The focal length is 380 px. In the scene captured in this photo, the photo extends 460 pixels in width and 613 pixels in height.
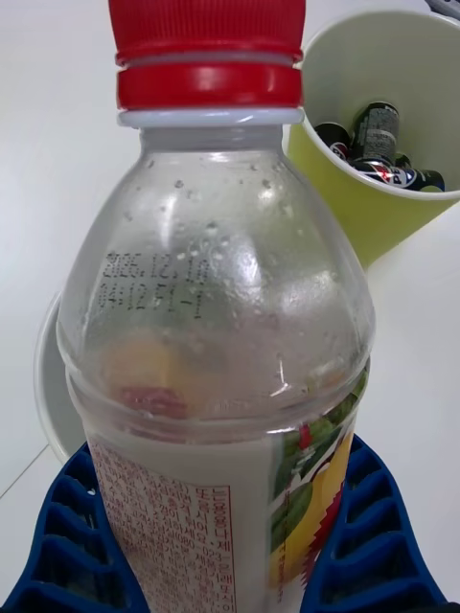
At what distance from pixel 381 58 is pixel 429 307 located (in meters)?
0.305

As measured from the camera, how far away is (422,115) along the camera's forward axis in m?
0.412

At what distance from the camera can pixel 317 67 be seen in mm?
365

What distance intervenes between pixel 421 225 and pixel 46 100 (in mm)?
565

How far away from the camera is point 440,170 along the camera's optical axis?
1.325ft

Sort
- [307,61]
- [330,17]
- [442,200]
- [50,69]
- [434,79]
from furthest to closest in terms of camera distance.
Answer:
1. [330,17]
2. [50,69]
3. [434,79]
4. [307,61]
5. [442,200]

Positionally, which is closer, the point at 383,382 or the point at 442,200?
the point at 442,200

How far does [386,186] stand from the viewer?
0.296m

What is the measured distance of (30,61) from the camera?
596 mm

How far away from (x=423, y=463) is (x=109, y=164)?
57.4 centimetres

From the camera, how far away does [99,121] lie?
1.854 ft

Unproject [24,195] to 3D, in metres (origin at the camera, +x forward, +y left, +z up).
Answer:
(0.522, 0.285, 0.158)

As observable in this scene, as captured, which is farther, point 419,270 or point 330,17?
point 330,17

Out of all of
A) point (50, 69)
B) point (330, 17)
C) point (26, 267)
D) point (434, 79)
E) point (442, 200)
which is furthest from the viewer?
point (330, 17)

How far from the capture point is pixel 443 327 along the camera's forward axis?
0.498 metres

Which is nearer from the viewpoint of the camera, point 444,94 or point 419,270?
point 444,94

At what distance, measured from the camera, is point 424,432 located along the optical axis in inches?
18.06

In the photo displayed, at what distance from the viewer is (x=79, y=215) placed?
0.516 metres

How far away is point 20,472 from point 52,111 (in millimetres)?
507

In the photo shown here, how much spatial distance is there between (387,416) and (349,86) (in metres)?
0.387

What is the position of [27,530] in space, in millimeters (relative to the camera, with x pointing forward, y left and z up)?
(403, 218, -240)

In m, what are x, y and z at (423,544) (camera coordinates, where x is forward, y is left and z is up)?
(0.424, -0.221, -0.268)

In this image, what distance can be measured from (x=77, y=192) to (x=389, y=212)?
414 mm
